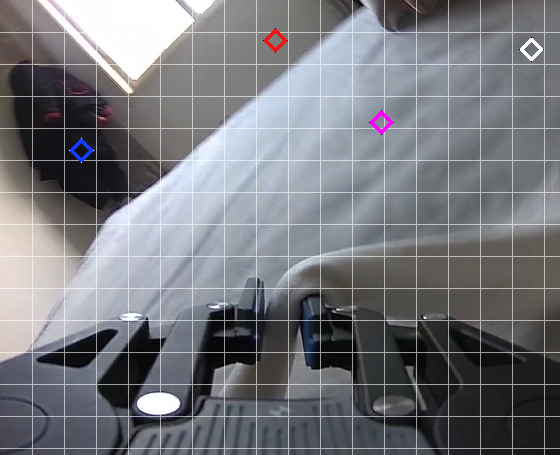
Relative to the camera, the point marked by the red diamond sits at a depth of 229 cm.
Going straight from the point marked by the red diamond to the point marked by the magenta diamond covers 202 cm.
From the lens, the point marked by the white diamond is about 37 cm away.
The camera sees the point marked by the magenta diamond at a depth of 54 cm.
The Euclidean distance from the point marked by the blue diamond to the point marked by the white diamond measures 247 cm.
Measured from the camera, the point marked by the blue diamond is 228 cm away.
